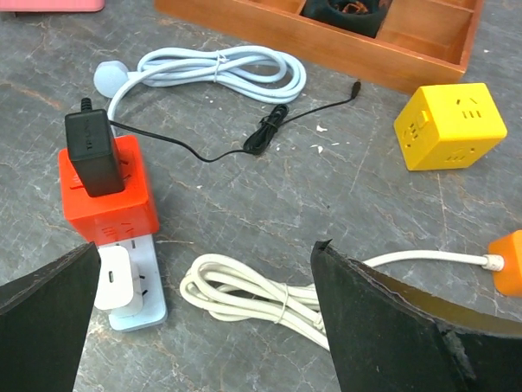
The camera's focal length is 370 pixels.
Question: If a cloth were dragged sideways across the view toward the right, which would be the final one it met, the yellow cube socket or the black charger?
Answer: The yellow cube socket.

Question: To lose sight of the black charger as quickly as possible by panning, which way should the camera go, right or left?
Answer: Right.

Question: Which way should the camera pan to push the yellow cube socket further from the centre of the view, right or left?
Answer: Left.

